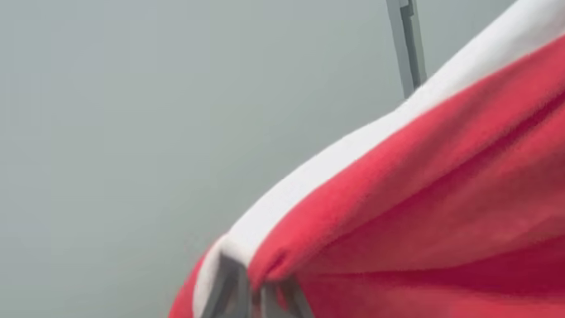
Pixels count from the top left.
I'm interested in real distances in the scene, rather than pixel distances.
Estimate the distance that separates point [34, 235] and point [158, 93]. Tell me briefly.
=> 24.7 centimeters or so.
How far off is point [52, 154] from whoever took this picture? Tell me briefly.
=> Somewhere near 49.2 centimeters.
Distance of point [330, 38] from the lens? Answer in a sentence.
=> I'd estimate 67.9 centimeters.
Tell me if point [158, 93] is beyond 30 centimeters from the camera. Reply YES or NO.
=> YES
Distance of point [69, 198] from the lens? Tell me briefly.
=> Roughly 51.5 centimeters.
